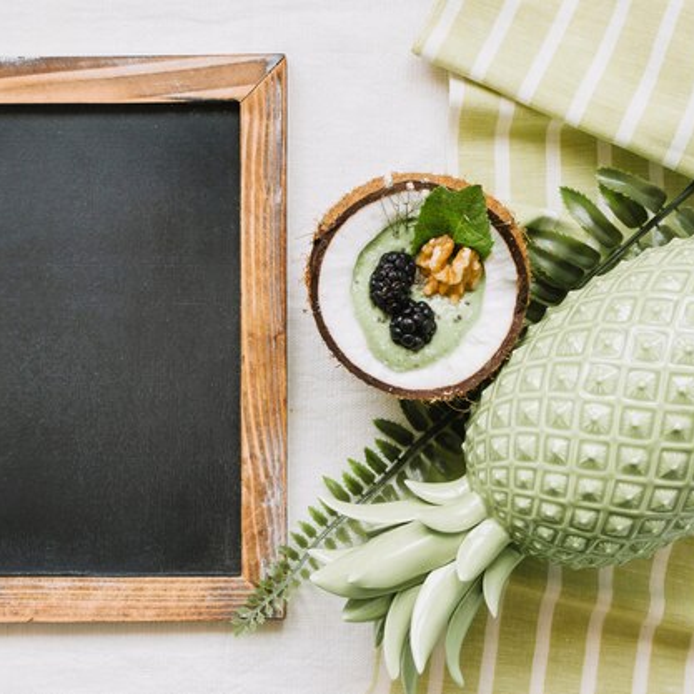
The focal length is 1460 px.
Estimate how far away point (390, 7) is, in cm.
71.4
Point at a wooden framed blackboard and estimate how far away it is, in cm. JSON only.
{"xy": [49, 335], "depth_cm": 71.7}
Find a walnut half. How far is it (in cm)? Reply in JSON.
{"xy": [448, 268], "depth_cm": 64.7}
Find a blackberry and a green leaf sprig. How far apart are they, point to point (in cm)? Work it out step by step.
Blackberry: at (391, 282), depth ≈ 64.9 cm
Green leaf sprig: at (455, 218), depth ≈ 64.2 cm
Difference across the image ≈ 3.8 cm
Depth difference = 64.9 − 64.2 = 0.7 cm
Total distance = √(difference across the image² + depth difference²) = √(3.8² + 0.7²) = 3.9 cm
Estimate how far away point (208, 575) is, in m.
0.721
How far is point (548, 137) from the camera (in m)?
0.701
